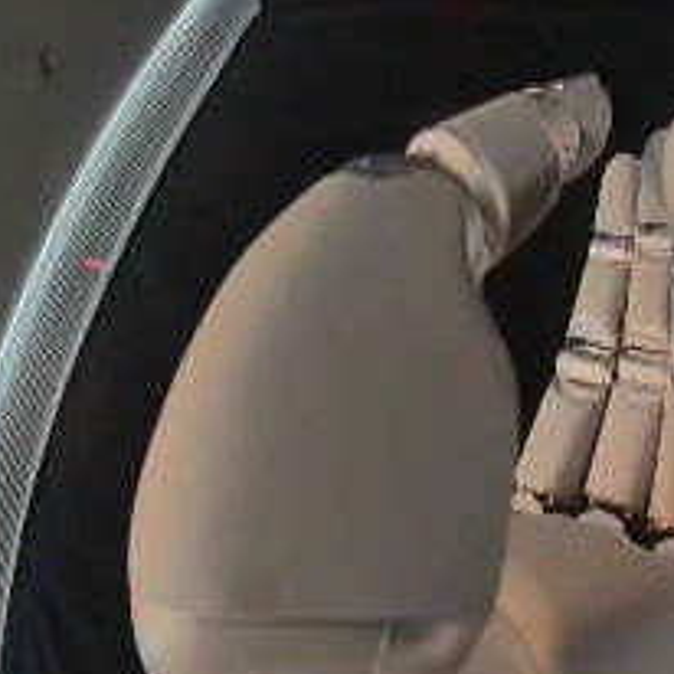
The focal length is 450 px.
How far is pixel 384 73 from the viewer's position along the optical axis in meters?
1.071

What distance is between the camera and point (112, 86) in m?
1.375

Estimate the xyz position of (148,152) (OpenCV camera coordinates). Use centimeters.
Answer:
(-70.6, -49.4, 152.1)

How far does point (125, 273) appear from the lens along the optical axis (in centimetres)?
150.3

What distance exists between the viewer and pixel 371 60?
3.684 feet

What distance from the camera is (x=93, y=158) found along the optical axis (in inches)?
54.47

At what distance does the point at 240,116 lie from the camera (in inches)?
55.89

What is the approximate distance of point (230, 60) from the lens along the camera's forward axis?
1634mm

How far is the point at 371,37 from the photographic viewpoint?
1.157m

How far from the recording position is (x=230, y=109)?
1.476 meters
